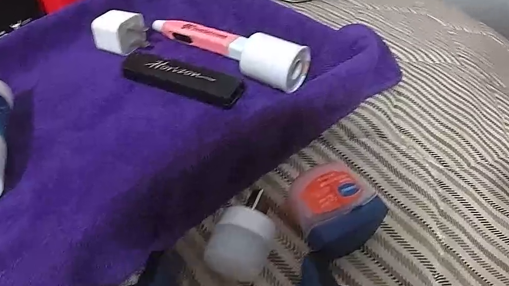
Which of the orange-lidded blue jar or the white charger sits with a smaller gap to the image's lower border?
the orange-lidded blue jar
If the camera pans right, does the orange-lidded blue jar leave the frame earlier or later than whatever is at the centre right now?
later
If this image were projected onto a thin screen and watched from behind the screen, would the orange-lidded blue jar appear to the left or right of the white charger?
left
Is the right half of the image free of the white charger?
yes
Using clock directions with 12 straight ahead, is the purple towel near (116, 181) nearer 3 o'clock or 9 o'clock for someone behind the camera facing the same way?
9 o'clock
